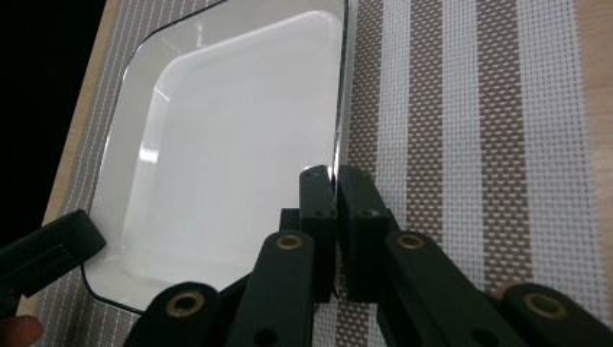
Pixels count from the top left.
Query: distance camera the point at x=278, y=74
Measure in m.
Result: 0.146
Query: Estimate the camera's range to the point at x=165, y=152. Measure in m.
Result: 0.180
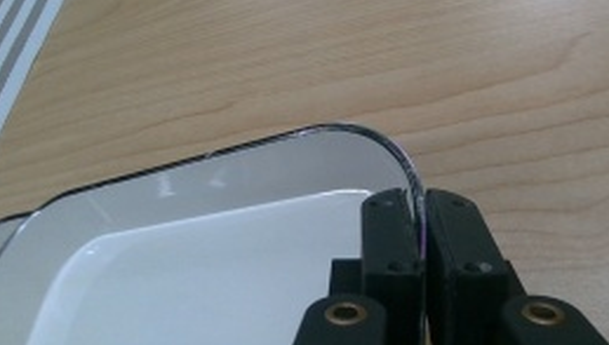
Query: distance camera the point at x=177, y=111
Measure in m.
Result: 0.231
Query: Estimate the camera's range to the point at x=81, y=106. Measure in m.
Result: 0.264
